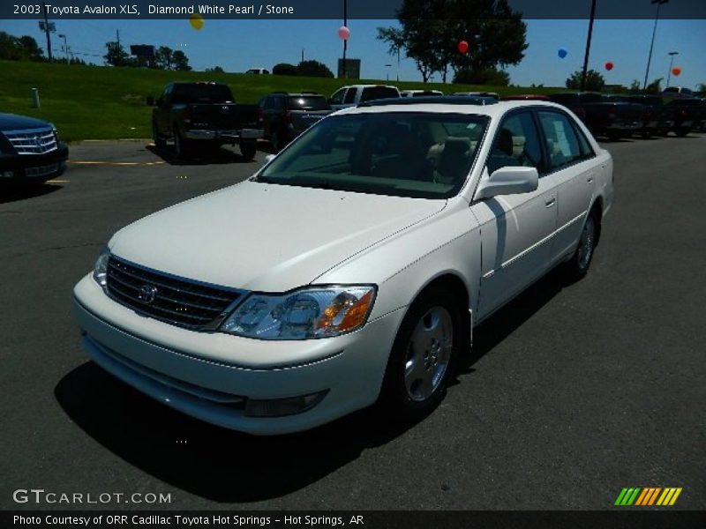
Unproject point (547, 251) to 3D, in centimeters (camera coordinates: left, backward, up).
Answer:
(-149, -416, 10)

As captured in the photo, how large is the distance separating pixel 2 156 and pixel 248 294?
7489 mm

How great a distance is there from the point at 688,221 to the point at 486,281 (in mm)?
6330

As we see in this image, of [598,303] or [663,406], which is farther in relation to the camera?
[598,303]

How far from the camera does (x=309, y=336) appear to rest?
2.32m

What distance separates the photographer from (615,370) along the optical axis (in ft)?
11.6

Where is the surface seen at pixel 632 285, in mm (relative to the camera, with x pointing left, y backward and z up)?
(-2669, -5195, -198)

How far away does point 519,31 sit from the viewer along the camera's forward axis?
79562 mm

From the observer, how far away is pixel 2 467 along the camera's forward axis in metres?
2.52

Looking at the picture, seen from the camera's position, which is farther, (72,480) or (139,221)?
(139,221)

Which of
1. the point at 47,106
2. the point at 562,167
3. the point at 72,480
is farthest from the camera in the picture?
the point at 47,106

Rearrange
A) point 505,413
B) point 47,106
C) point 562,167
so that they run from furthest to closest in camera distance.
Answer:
point 47,106 > point 562,167 > point 505,413

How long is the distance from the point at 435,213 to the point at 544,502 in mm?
1489

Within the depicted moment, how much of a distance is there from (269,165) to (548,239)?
7.18 ft

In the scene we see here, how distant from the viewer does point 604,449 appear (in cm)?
272

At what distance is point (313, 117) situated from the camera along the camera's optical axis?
1551cm

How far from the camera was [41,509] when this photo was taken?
7.55 feet

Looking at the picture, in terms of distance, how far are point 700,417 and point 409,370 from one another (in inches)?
64.9

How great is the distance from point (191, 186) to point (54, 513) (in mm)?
8158

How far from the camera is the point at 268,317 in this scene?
2324mm

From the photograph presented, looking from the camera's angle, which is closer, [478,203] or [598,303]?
[478,203]

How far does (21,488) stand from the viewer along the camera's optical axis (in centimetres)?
241

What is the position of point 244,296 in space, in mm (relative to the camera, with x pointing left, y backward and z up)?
(468, -2352, -139)
